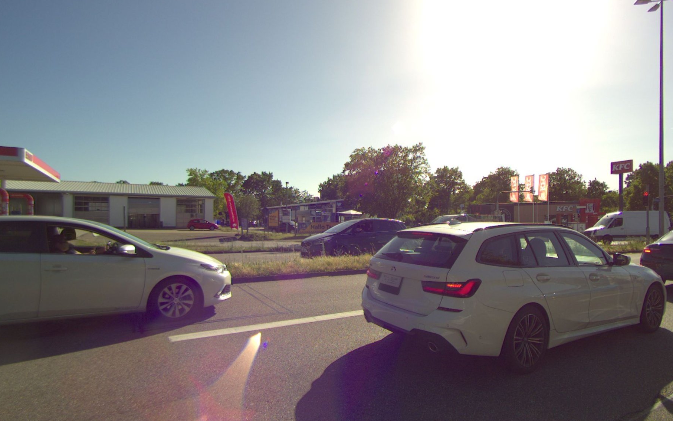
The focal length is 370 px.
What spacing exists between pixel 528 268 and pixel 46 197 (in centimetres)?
5659

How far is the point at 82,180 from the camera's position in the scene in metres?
54.2

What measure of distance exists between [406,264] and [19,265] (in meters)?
4.52

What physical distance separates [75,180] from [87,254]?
197 feet

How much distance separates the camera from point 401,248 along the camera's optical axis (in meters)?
3.95

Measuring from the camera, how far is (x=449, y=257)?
3.51 meters

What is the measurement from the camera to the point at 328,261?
10098 mm

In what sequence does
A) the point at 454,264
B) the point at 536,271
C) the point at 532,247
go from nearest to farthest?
1. the point at 454,264
2. the point at 536,271
3. the point at 532,247

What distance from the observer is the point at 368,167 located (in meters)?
32.1

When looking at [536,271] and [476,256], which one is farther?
[536,271]

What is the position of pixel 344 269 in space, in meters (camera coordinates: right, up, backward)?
(0.21, -1.55, -9.91)

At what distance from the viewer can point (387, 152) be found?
105 feet

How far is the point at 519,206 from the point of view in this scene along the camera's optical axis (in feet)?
245

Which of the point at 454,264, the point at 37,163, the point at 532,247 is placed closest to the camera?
the point at 454,264

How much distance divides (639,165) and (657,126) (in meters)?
47.2

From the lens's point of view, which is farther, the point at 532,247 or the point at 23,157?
the point at 23,157

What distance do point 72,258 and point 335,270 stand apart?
6148mm

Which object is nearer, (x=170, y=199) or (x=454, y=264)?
(x=454, y=264)

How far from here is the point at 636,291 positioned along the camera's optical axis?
4.73 metres

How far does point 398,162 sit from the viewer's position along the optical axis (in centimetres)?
3174

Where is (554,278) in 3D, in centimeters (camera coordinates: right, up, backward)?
(233, -70, -386)

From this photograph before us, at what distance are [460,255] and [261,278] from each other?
613 centimetres

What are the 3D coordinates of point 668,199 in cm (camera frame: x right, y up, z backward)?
(5218, 165, -5643)
